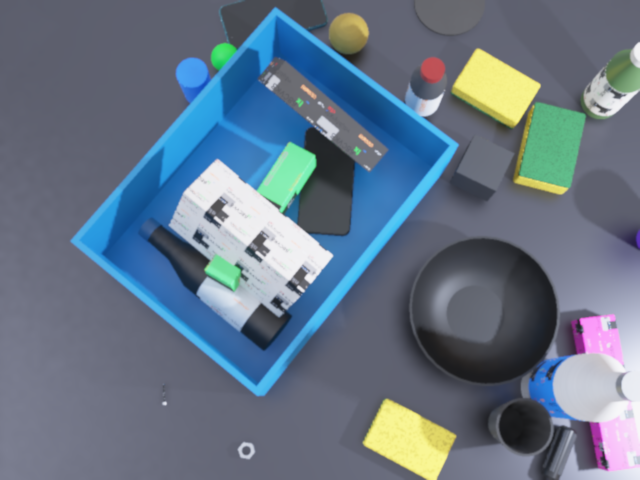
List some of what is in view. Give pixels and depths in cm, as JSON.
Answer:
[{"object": "box", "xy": [249, 237], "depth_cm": 94.8}, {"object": "cylinder", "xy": [192, 77], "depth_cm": 107.5}]

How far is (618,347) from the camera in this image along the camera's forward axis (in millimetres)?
1041

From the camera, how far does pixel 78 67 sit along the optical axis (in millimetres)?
1153

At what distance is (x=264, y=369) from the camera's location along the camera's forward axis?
3.505ft

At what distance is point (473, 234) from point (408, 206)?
0.521 ft

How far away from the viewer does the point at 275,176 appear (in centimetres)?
103.7

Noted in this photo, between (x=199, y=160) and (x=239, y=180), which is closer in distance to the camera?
(x=239, y=180)

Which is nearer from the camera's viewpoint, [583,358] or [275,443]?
[583,358]

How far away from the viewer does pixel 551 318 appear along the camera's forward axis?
103.3 cm

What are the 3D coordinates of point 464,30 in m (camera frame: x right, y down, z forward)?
(0.211, -0.306, 1.160)

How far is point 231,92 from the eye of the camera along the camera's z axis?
3.583 ft

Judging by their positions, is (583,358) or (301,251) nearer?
(583,358)

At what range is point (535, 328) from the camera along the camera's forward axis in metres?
1.053

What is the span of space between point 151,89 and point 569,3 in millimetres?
626

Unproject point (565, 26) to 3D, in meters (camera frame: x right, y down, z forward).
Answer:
(0.360, -0.313, 1.165)

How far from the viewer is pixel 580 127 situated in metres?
1.096

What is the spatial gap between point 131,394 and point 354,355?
11.96 inches

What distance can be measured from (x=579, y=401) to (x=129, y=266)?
23.92 inches
